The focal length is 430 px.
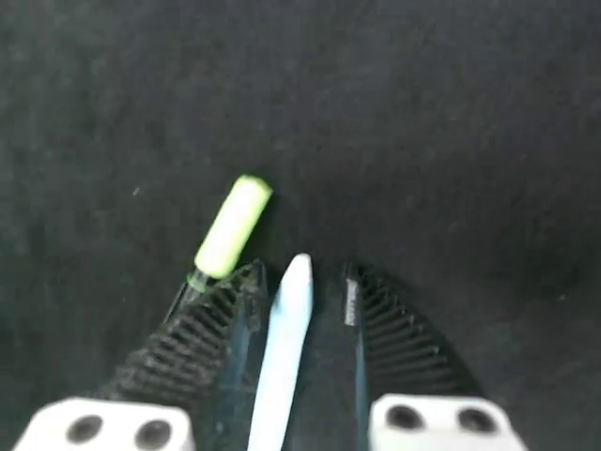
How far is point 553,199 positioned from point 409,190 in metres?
0.038

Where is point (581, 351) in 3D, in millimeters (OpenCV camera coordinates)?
(89, 41, 132)

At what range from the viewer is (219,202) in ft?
0.388

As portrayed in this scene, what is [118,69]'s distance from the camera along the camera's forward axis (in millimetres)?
106

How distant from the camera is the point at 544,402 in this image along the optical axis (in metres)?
0.140

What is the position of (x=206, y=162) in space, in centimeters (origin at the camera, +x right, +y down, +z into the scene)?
(-2.4, -1.6, 11.4)

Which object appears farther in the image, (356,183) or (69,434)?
(356,183)

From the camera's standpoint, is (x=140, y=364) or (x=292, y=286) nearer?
(x=140, y=364)

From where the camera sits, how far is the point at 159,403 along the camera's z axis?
8.1 centimetres

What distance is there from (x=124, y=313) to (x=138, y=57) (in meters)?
0.076

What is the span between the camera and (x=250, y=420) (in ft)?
0.473

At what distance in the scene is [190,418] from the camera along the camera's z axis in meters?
0.078

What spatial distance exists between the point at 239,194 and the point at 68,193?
0.049 m

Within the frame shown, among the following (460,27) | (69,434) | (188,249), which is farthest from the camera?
(188,249)

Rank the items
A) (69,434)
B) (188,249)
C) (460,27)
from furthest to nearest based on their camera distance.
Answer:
(188,249) > (460,27) > (69,434)

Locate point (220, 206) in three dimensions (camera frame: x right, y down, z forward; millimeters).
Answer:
(-21, -4, 119)

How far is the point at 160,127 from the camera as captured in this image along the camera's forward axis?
111mm

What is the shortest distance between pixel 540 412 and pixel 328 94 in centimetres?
12.5

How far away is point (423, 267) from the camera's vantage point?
0.123 metres

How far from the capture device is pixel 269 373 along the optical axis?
0.132 metres

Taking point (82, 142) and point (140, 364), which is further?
point (82, 142)

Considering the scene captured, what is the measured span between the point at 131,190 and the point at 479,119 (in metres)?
0.094

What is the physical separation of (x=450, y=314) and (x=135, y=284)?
0.095m
